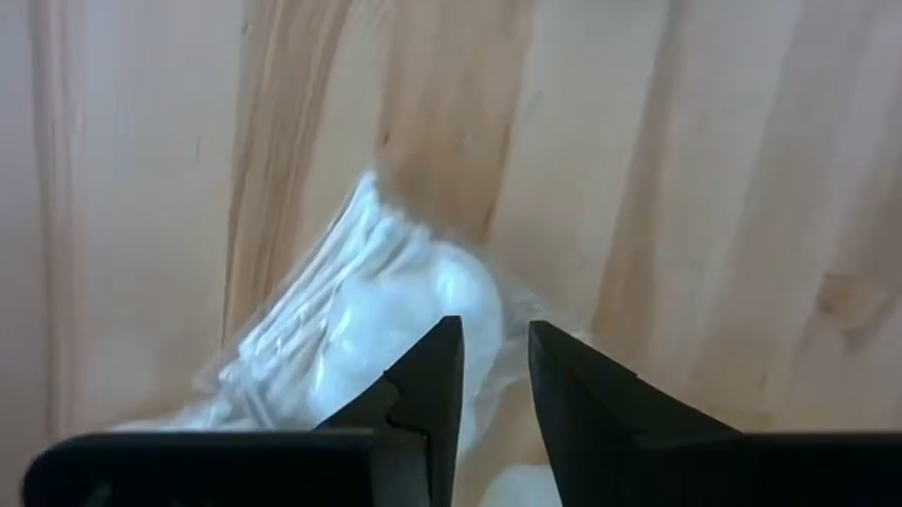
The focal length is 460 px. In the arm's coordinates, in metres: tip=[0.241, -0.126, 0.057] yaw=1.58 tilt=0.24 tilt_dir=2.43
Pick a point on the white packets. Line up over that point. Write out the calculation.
White packets: at (439, 304)
Spot straight below the gripper: (469, 299)
Offset right in the image ≈ -0.010 m
Offset up in the image ≈ -0.001 m
Image right, in the arm's axes = (cos(yaw), sin(yaw)) = (cos(1.58), sin(1.58)) = (-0.009, 1.000)
Image up, in the arm's axes = (-sin(yaw), cos(yaw)) = (-1.000, -0.009)
Move = offset right × image right + offset up × image up = -0.010 × (-0.009, 1.000) + (-0.001) × (-1.000, -0.009) = (0.001, -0.010) m
Goal = tip + move = (0.241, -0.126) + (0.001, -0.010) = (0.242, -0.136) m
Length of the move = √(0.001² + (-0.010)²) = 0.010 m
Lined up before moving (within 0.02 m)? 0.010 < 0.02, so yes
